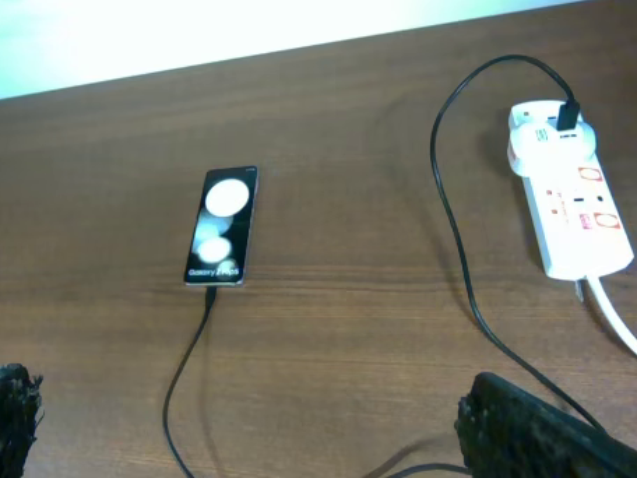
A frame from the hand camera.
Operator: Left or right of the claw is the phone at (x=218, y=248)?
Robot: From what I can see, left.
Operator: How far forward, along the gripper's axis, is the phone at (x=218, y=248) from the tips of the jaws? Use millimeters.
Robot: 397 mm along the approach axis.
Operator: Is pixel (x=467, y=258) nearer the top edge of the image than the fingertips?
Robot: Yes.
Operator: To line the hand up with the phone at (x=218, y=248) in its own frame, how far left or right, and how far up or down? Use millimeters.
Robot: It's 43 mm left and 171 mm down.
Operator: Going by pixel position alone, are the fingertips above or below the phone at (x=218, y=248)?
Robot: In the photo, the fingertips are below the phone at (x=218, y=248).
